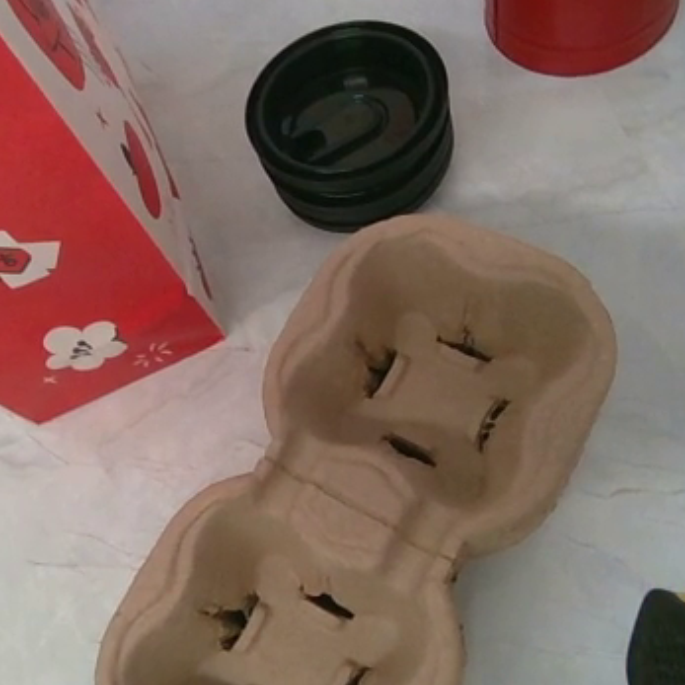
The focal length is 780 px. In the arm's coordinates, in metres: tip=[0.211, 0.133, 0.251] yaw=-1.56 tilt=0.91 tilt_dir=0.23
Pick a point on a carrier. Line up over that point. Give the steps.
Carrier: at (383, 462)
Spot straight below the gripper: (391, 672)
Error right in the picture ≈ 0.005 m
Error up in the picture ≈ 0.063 m
Picture right, in the arm's axes = (cos(yaw), sin(yaw)) = (cos(-1.56), sin(-1.56)) = (0.011, -1.000)
Picture up, in the arm's axes = (-sin(yaw), cos(yaw)) = (1.000, 0.011)
Move = error right × picture right + error up × picture up = 0.005 × (0.011, -1.000) + 0.063 × (1.000, 0.011) = (0.063, -0.004) m
New position = tip + move = (0.211, 0.133) + (0.063, -0.004) = (0.274, 0.129) m
Length of the move = √(0.063² + (-0.004)²) = 0.063 m
Lined up before moving (within 0.02 m)? 0.063 ≥ 0.02, so no
